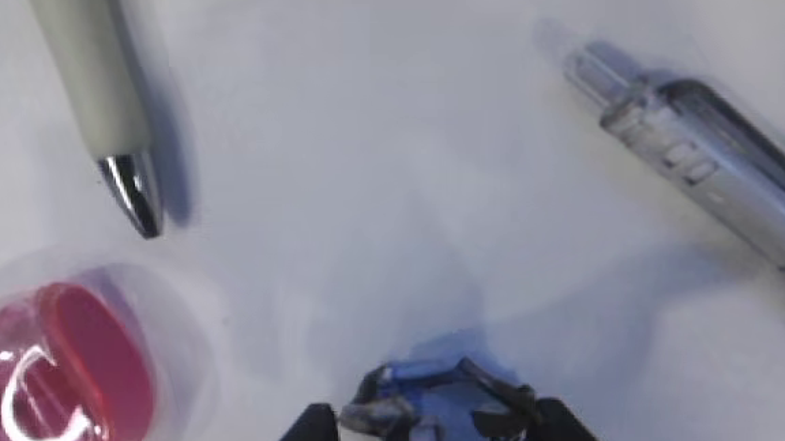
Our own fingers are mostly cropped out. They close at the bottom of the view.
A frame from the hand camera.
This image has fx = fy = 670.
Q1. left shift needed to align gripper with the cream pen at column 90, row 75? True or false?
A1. True

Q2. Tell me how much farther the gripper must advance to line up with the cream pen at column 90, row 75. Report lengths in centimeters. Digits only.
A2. 2.1

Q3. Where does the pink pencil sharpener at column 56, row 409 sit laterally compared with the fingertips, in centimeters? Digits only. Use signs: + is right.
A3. -6.9

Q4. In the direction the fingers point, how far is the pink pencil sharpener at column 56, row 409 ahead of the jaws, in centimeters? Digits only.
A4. 0.7

